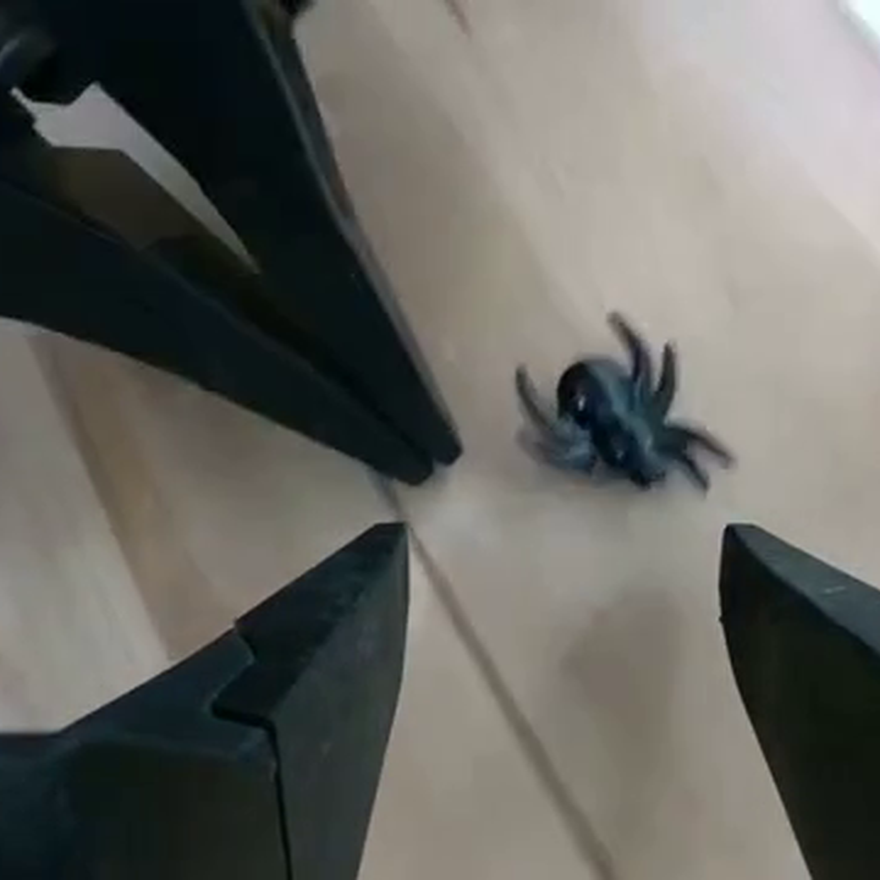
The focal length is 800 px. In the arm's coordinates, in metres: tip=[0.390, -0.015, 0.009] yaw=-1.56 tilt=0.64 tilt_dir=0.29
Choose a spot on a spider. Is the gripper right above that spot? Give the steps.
Spider: pixel (614, 421)
Spot straight below the gripper: (588, 579)
Error right in the image ≈ 0.005 m
Error up in the image ≈ 0.024 m
Image right, in the arm's axes = (cos(yaw), sin(yaw)) = (cos(-1.56), sin(-1.56)) = (0.011, -1.000)
Image up, in the arm's axes = (-sin(yaw), cos(yaw)) = (1.000, 0.011)
Move = error right × image right + error up × image up = 0.005 × (0.011, -1.000) + 0.024 × (1.000, 0.011) = (0.024, -0.005) m
Goal = tip + move = (0.390, -0.015) + (0.024, -0.005) = (0.414, -0.020) m
Distance to move = √(0.024² + (-0.005)²) = 0.025 m
Lined up (within 0.02 m)? 0.025 ≥ 0.02, so no
